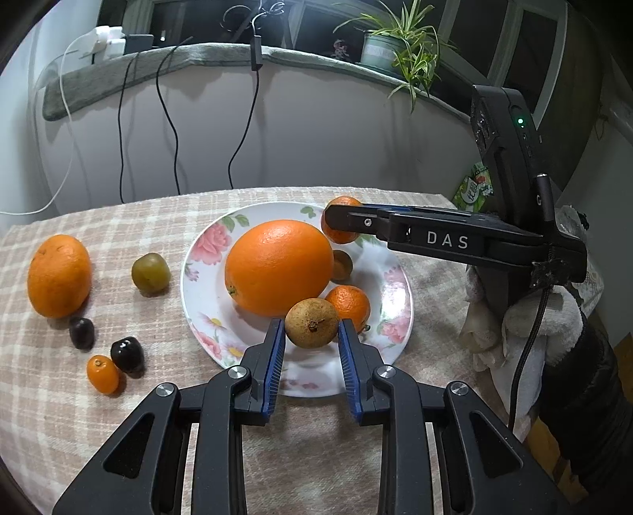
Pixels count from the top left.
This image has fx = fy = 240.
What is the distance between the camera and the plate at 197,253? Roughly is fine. 0.17 m.
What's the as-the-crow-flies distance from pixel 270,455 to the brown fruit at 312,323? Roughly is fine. 0.09 m.
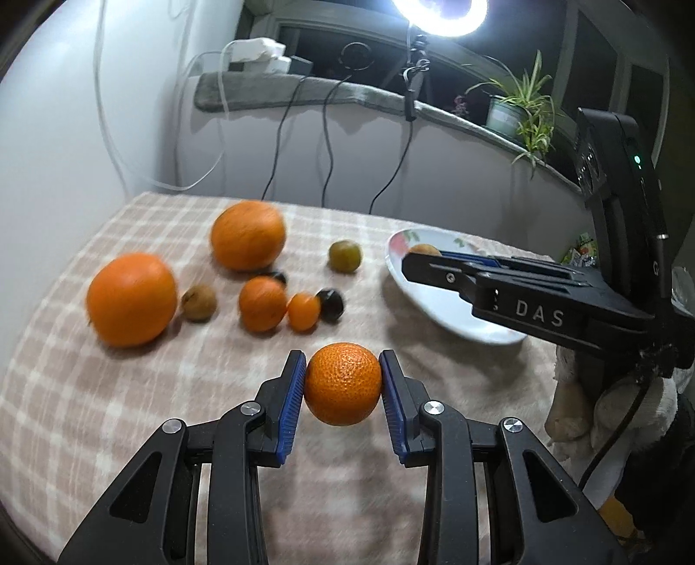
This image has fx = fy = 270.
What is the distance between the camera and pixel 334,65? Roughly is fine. 1.09 m.
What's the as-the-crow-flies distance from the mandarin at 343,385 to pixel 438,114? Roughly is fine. 0.54 m.
